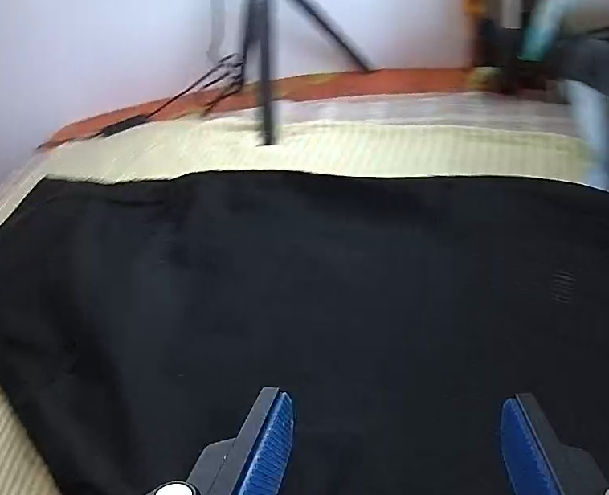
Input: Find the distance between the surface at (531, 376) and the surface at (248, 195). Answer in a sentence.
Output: In the real scene, the surface at (531, 376) and the surface at (248, 195) are separated by 25.6 cm, point to point.
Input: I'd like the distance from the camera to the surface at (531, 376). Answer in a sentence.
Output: The range from the camera to the surface at (531, 376) is 21.3 cm.
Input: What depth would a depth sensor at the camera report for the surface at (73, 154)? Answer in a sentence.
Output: The distance between the camera and the surface at (73, 154) comes out to 59.4 cm.
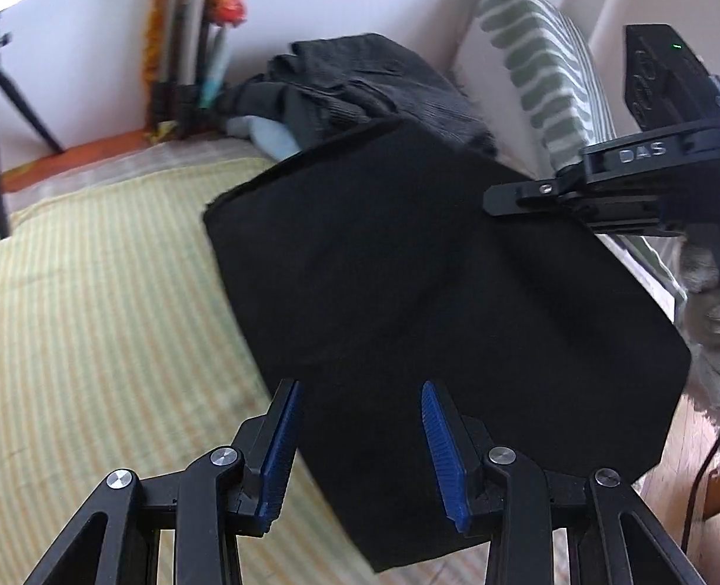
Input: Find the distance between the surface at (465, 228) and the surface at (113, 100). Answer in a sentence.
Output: In the real scene, the surface at (465, 228) and the surface at (113, 100) are separated by 43.9 cm, point to point.
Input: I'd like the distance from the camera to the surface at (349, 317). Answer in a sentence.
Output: The range from the camera to the surface at (349, 317) is 17.3 cm.
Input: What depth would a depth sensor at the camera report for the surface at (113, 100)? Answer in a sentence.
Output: The distance between the camera and the surface at (113, 100) comes out to 32.5 cm.
